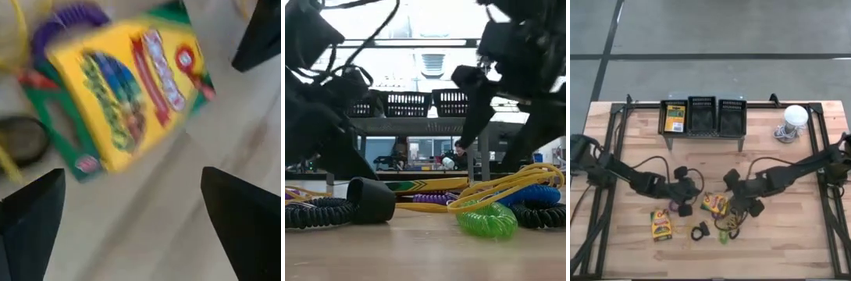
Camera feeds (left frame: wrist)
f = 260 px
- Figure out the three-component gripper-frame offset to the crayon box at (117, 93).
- left by 10 mm; up by 29 mm; forward by 54 mm
